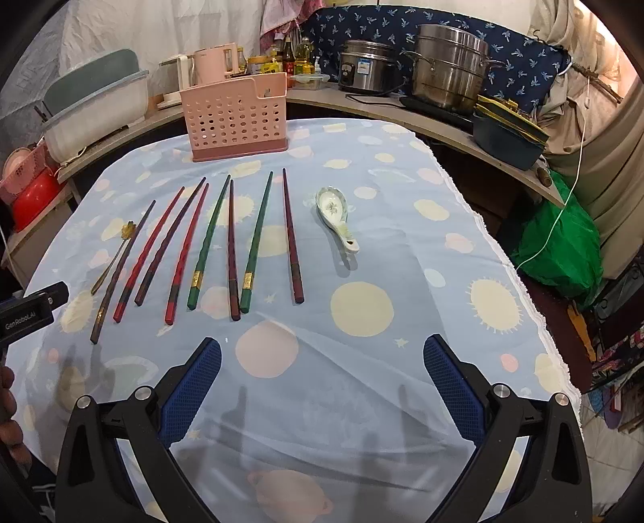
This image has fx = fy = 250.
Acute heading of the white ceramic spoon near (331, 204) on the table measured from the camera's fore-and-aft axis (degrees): 1
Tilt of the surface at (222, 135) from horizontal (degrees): 89
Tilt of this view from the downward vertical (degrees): 44
